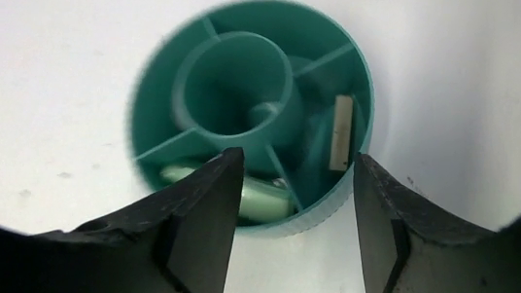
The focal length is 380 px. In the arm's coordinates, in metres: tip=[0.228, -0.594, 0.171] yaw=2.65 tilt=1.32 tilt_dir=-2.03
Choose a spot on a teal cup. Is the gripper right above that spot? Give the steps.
Teal cup: pixel (362, 90)
Where the gripper would land: (324, 220)
Error right in the image: about 0.029 m
Error up in the image: about 0.069 m
Image right, in the arm's axes = (cos(yaw), sin(yaw)) = (cos(2.65), sin(2.65)) = (-0.882, 0.472)
Image up, in the arm's axes = (-sin(yaw), cos(yaw)) = (-0.472, -0.882)
Move = error right * image right + error up * image up = 0.029 * (-0.882, 0.472) + 0.069 * (-0.472, -0.882) = (-0.058, -0.047) m
Goal = tip + move = (0.228, -0.594) + (-0.058, -0.047) = (0.170, -0.641) m
Distance to move = sqrt((-0.058)^2 + (-0.047)^2) = 0.075 m
Lined up (within 0.02 m)? 0.075 >= 0.02, so no
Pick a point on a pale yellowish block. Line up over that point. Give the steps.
Pale yellowish block: pixel (340, 132)
Where the gripper would land: (324, 220)
Error right in the image: about 0.014 m
Error up in the image: about 0.055 m
Image right, in the arm's axes = (cos(yaw), sin(yaw)) = (cos(2.65), sin(2.65)) = (-0.882, 0.472)
Image up, in the arm's axes = (-sin(yaw), cos(yaw)) = (-0.472, -0.882)
Move = error right * image right + error up * image up = 0.014 * (-0.882, 0.472) + 0.055 * (-0.472, -0.882) = (-0.038, -0.042) m
Goal = tip + move = (0.228, -0.594) + (-0.038, -0.042) = (0.190, -0.636) m
Distance to move = sqrt((-0.038)^2 + (-0.042)^2) = 0.057 m
Lined up already (within 0.02 m)? 0.057 >= 0.02, so no
